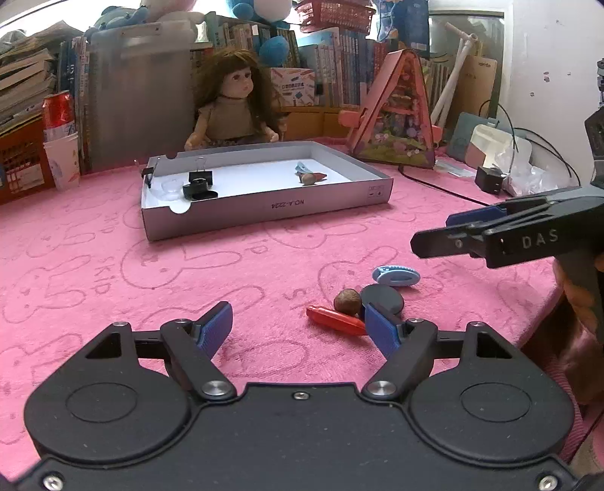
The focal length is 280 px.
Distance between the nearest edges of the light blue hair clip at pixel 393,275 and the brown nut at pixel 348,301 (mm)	33 millimetres
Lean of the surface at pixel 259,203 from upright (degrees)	1°
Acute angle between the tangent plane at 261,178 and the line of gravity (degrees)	89°
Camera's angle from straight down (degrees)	58°
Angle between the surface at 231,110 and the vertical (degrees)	5°
